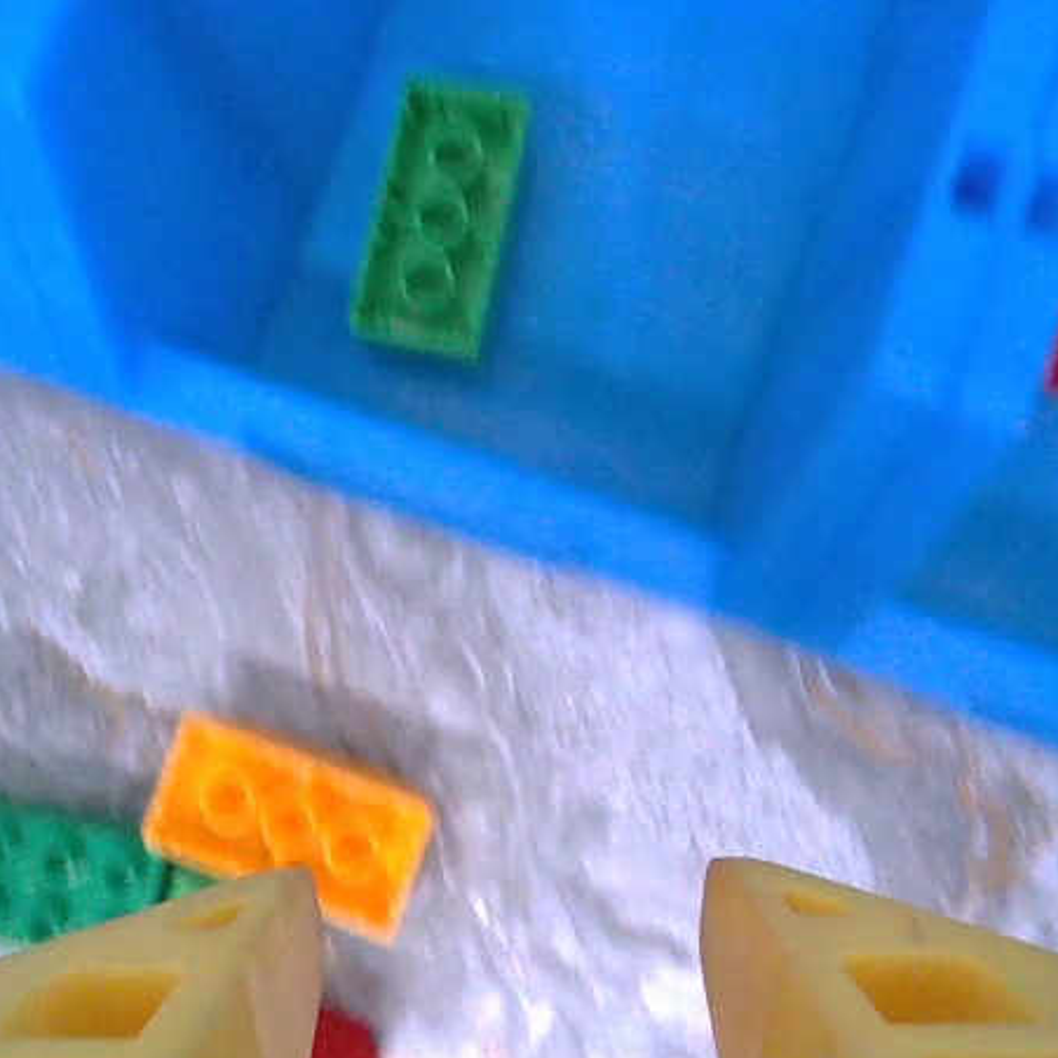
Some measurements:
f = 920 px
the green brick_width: 3.4 cm
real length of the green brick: 6.8 cm
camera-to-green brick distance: 22.4 cm
